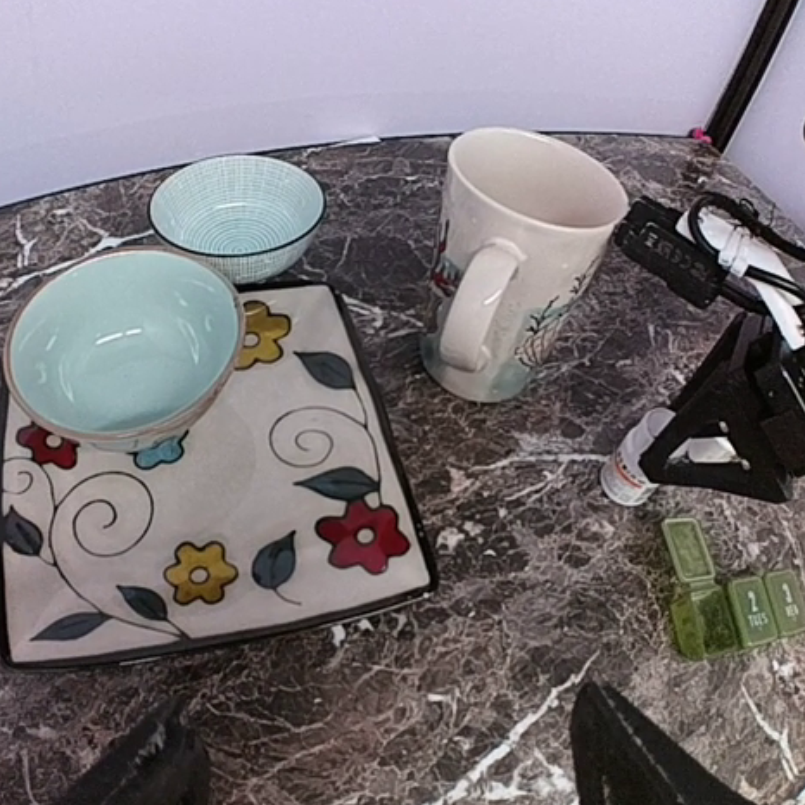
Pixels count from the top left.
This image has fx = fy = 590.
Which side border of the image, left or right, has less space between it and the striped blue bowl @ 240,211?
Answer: left
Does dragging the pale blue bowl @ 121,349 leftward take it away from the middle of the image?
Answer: yes
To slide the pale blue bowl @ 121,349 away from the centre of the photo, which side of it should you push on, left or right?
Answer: right
